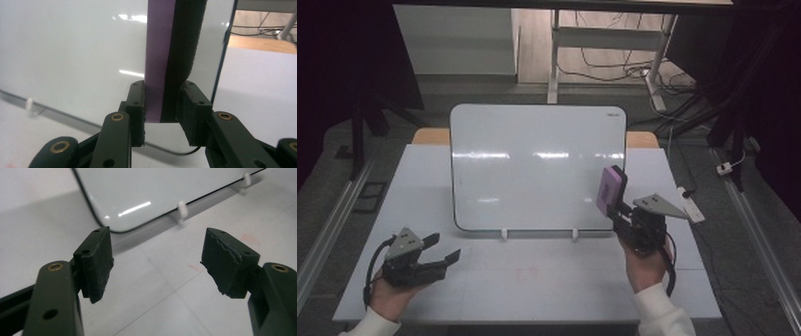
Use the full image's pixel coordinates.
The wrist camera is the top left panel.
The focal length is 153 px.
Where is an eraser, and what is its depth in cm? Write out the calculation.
Location: (175, 52)
Opposite edges: (146, 60), (193, 62)
Size in the image = √((193 - 146)² + (62 - 60)²) = 47 px
True size ≈ 2.7 cm
Depth = focal length · true size / size in the image = 153 · 2.7 / 47 = 8.8 cm
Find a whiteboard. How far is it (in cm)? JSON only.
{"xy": [70, 49], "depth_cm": 22.4}
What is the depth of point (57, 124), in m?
0.26
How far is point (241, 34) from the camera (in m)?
1.65
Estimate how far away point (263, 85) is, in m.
0.28
